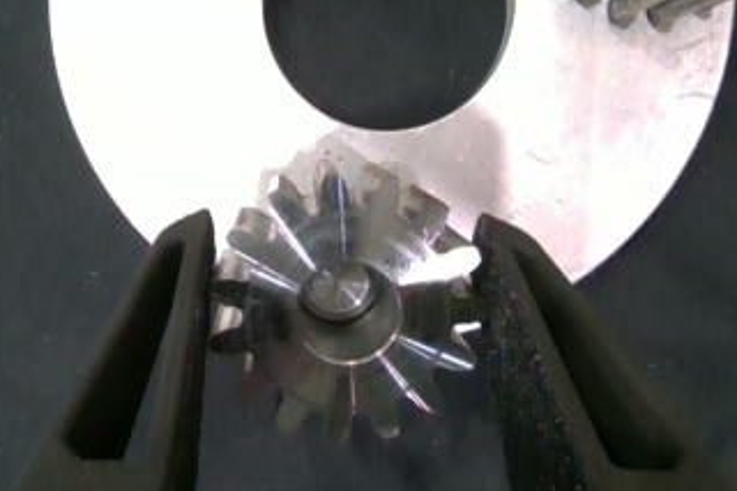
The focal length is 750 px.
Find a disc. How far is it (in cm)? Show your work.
Location: (563, 150)
Endpoints: (51, 15), (718, 77)
Span in pixels = sqrt((718 - 51)**2 + (77 - 15)**2) = 670 px
Physical span ~ 13.5 cm
Depth = focal length * physical span / span in pixels = 750 * 13.5 / 670 = 15.1 cm
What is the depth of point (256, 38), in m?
0.151
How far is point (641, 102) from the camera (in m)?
0.150
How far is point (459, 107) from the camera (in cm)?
15.6
